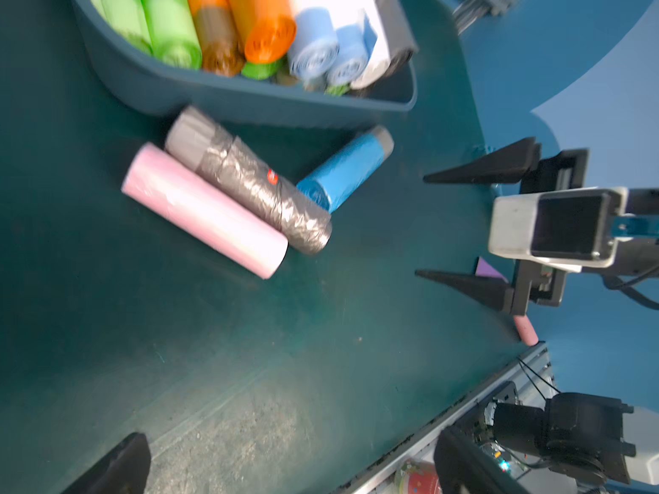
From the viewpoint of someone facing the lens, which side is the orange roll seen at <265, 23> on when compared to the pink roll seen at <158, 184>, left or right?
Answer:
left
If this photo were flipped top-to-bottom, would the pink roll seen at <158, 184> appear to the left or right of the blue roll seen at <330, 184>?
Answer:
left
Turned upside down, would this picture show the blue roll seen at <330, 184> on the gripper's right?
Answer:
no
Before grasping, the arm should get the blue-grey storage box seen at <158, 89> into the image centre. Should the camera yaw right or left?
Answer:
left
